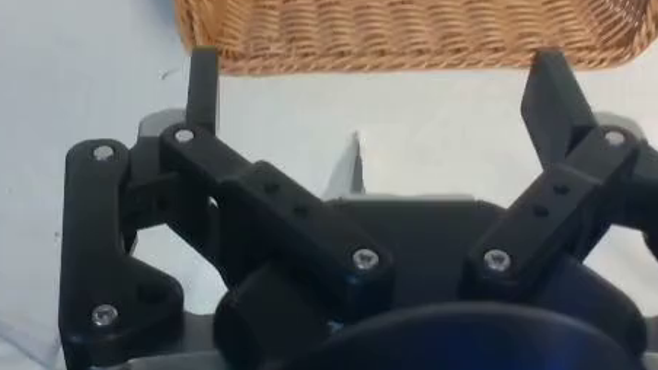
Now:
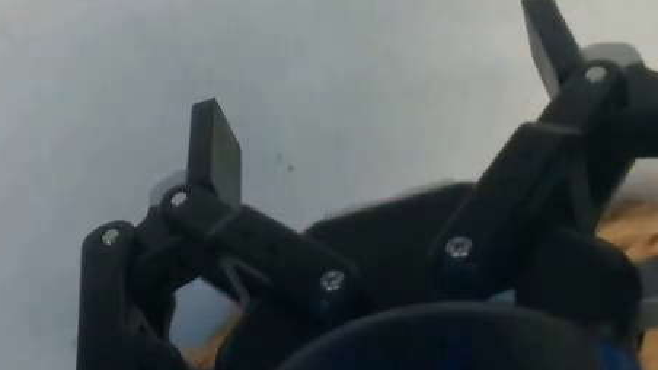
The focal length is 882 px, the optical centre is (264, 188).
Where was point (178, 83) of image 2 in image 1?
out of view
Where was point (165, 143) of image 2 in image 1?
out of view
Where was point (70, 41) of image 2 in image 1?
out of view
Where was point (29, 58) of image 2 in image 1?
out of view
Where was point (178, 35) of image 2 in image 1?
out of view
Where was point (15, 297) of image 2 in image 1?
out of view
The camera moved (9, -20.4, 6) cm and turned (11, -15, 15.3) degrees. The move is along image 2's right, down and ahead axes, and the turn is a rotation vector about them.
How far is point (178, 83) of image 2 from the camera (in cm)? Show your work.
Match in image 1: out of view, so can't triangulate
Estimated depth ≈ 39.6 cm
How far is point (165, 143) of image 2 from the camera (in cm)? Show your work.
Match in image 1: out of view, so can't triangulate
Estimated depth ≈ 41.5 cm
